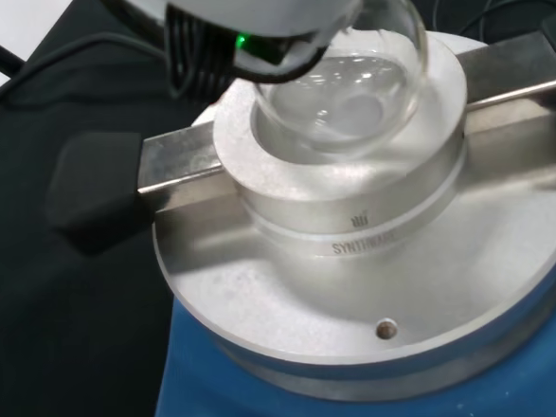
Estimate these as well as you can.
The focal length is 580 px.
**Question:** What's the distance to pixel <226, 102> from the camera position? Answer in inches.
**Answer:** 7.6 inches

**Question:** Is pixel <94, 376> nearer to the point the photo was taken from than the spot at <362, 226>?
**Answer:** no

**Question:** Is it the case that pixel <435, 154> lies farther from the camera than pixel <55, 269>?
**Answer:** no

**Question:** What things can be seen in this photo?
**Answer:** There is a silver metal apparatus with black-ended handles, a clear rounded glass vessel, a blue base, black cables, a dark surface and part of a device with a green light.

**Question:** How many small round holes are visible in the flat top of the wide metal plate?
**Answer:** There is one small round hole in the plate.

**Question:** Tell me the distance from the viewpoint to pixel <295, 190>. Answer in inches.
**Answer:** 6.3 inches

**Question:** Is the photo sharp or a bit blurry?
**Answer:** The photo is a bit blurry, with soft edges and engraved lettering that is hard to read.

